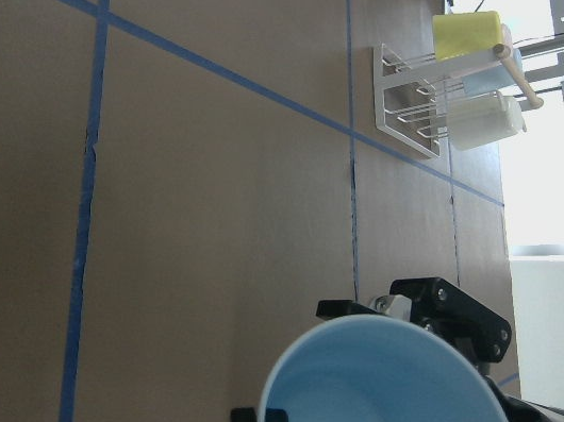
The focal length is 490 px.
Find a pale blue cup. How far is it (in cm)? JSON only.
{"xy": [364, 370], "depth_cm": 24.1}
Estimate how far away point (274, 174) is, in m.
0.51
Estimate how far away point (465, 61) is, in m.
0.65
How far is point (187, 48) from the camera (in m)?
0.44
